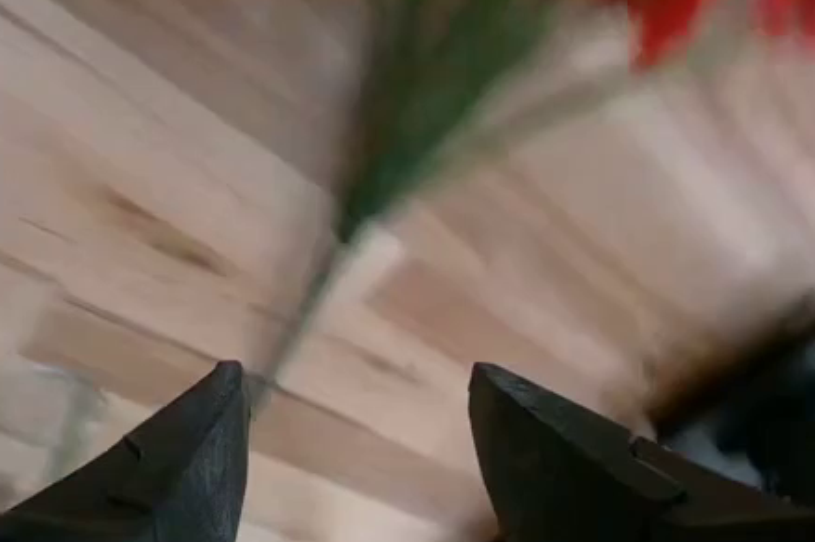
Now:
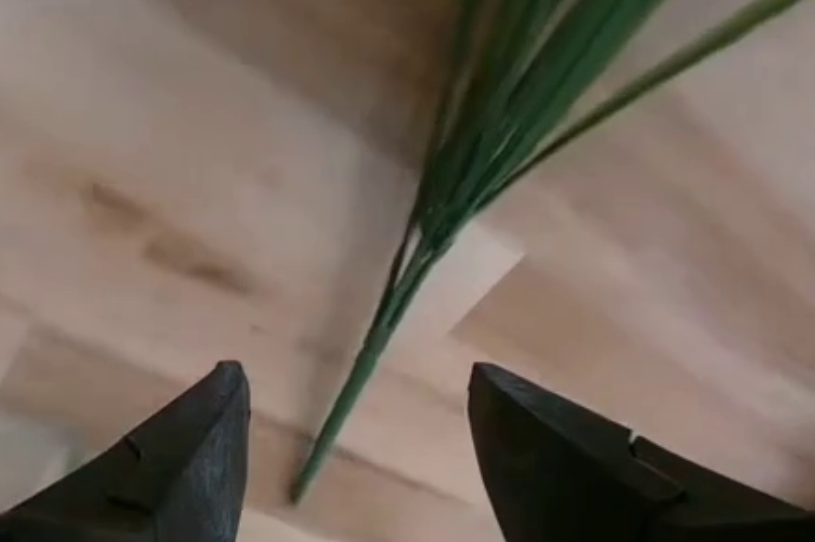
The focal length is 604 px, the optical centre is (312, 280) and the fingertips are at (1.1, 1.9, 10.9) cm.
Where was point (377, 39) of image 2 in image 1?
[304, 105]
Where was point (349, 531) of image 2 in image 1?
[283, 453]
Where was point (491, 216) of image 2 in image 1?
[388, 226]
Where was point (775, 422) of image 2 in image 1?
[588, 374]
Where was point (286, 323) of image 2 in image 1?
[244, 292]
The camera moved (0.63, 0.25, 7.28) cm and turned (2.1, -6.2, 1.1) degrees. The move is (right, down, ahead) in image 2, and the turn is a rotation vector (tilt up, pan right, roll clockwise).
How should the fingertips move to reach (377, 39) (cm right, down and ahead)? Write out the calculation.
Same point in image 1: (304, 105)
Lens distortion: small
Corrected for the turn = (304, 105) rotated by (-2.1, 6.2, -1.1) degrees = (366, 128)
Parallax in y = 128 − 39 = 89 px
Pixels from centre = 128 − 280 = -152 px
Depth = (focal length × move down − pixels from centre × move ahead) / parallax = (604 × 0.25 − (-152) × 7.28) / 89 = (151 − (-1106.56)) / 89 = 1257.56 / 89 = 14.1 cm
Right of the camera = (x − centre x) × depth / focal length = (377 − 312) × 14.1 / 604 = 1.5 cm
Down from the camera = (y − centre y) × depth / focal length = (39 − 280) × 14.1 / 604 = -5.6 cm
From the fingertips = (right, down, depth) − fingertips = (1.5, -5.6, 14.1) − (1.1, 1.9, 10.9) = (0.4, -7.5, 3.2) cm
Would closing now pinch that exact spot? no
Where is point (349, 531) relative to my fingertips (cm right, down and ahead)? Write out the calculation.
Same point in image 1: (283, 453)
Lens distortion: small
Corrected for the turn = (283, 453) rotated by (-2.1, 6.2, -1.1) degrees = (352, 477)
Parallax in y = 477 − 531 = -54 px
Pixels from centre = 477 − 280 = 197 px
Depth = (focal length × move down − pixels from centre × move ahead) / parallax = (604 × 0.25 − 197 × 7.28) / (-54) = (151 − 1434.16) / (-54) = -1283.16 / (-54) = 23.8 cm
Right of the camera = (x − centre x) × depth / focal length = (349 − 312) × 23.8 / 604 = 1.5 cm
Down from the camera = (y − centre y) × depth / focal length = (531 − 280) × 23.8 / 604 = 9.9 cm
From the fingertips = (right, down, depth) − fingertips = (1.5, 9.9, 23.8) − (1.1, 1.9, 10.9) = (0.4, 8.0, 12.9) cm
Would closing now pinch that exact spot? no
